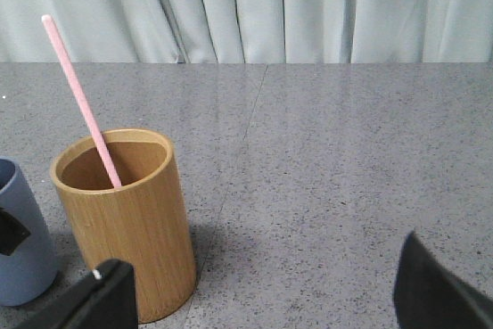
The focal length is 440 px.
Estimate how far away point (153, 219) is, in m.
0.296
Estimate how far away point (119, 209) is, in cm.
28.0
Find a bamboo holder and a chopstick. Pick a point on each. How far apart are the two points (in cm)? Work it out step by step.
Bamboo holder: at (132, 223), depth ≈ 28.9 cm
Chopstick: at (80, 100), depth ≈ 31.7 cm
Offset in the image plane ≈ 9.6 cm
Depth offset = 31.7 - 28.9 = 2.8 cm
Distance = √(offset in the image plane² + depth offset²) = √(9.6² + 2.8²) = 10.0 cm
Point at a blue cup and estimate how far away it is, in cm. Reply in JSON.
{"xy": [18, 275], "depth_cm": 33.9}
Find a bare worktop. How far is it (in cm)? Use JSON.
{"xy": [372, 160], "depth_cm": 50.4}
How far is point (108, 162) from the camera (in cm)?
32.5
